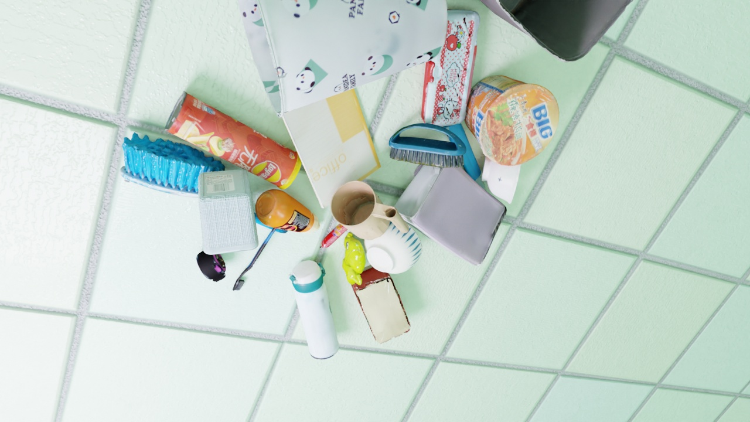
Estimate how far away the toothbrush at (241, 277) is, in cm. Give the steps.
Opposite edges: (272, 228), (234, 290)
Physical size across the line of sight: about 13.9 cm
Size in the image = sqrt((272 - 234)^2 + (290 - 228)^2) = 73 px
Focal length: about 540 px
Distance = focal length * physical size / size in the image = 540 * 13.9 / 73 = 102.8 cm
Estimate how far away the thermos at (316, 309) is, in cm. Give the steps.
Opposite edges: (303, 260), (328, 358)
Physical size across the line of sight: about 20.8 cm
Size in the image = sqrt((328 - 303)^2 + (358 - 260)^2) = 101 px
Distance = focal length * physical size / size in the image = 540 * 20.8 / 101 = 111.2 cm
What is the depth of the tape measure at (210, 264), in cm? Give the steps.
Opposite edges: (214, 254), (215, 281)
Physical size across the line of sight: about 5.0 cm
Size in the image = sqrt((215 - 214)^2 + (281 - 254)^2) = 27 px
Distance = focal length * physical size / size in the image = 540 * 5.0 / 27 = 100.0 cm
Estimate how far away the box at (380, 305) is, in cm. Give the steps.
Opposite edges: (365, 269), (395, 337)
Physical size across the line of sight: about 15.7 cm
Size in the image = sqrt((395 - 365)^2 + (337 - 269)^2) = 74 px
Distance = focal length * physical size / size in the image = 540 * 15.7 / 74 = 114.6 cm
